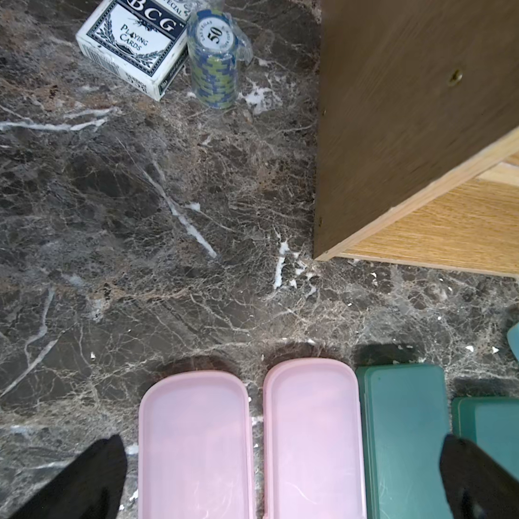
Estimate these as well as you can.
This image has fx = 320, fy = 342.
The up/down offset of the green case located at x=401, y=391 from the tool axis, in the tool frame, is 101 mm down.
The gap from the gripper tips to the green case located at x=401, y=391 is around 181 mm.
